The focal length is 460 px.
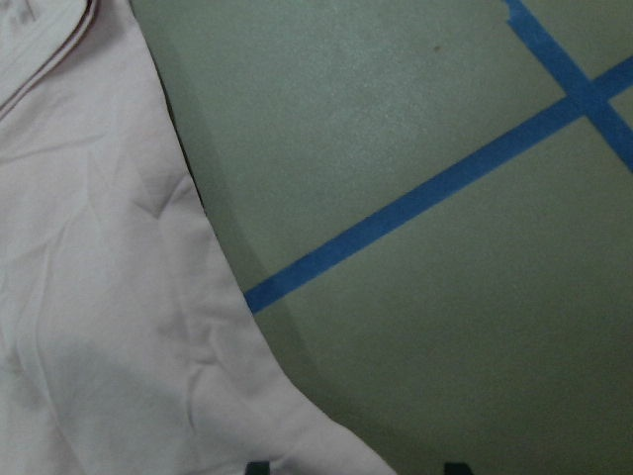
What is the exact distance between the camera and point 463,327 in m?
0.169

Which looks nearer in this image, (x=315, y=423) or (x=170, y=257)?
(x=315, y=423)

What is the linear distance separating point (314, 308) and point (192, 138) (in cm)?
9.8

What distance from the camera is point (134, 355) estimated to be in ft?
0.608

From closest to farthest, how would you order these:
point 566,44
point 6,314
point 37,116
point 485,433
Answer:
point 485,433 → point 566,44 → point 6,314 → point 37,116

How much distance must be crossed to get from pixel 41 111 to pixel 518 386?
9.81 inches

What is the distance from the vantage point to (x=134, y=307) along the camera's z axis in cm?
19.1

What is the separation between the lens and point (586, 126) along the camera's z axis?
0.175 meters

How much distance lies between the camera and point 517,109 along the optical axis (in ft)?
0.596

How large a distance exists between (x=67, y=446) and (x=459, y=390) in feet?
0.529

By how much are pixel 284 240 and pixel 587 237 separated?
4.53 inches

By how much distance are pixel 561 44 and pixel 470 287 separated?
10.5 cm

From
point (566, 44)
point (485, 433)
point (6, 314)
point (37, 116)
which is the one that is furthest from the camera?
point (37, 116)

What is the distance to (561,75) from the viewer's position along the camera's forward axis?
18.1 cm

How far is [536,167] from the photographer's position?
17.5 centimetres

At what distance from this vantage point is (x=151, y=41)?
0.744 ft

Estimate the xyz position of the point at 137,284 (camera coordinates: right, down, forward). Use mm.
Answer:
(-76, 21, 194)

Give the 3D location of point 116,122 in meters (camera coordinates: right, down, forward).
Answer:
(-0.096, -0.054, 0.217)

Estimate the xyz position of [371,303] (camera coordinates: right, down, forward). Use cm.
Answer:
(2.1, 2.6, 17.8)

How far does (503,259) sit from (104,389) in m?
0.167

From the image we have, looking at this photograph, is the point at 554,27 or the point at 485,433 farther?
the point at 554,27

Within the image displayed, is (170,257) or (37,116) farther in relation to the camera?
(37,116)

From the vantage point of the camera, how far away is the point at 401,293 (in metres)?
0.176
